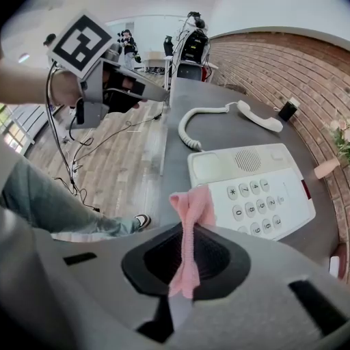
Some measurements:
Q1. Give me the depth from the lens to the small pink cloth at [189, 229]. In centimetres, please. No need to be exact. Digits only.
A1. 10

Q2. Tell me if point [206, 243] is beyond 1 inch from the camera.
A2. Yes

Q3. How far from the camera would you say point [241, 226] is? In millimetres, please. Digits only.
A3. 107

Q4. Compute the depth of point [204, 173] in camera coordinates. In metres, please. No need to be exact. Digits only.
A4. 0.15

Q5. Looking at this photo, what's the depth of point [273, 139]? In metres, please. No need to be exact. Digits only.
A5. 0.26

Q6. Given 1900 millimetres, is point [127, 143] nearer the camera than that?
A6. Yes

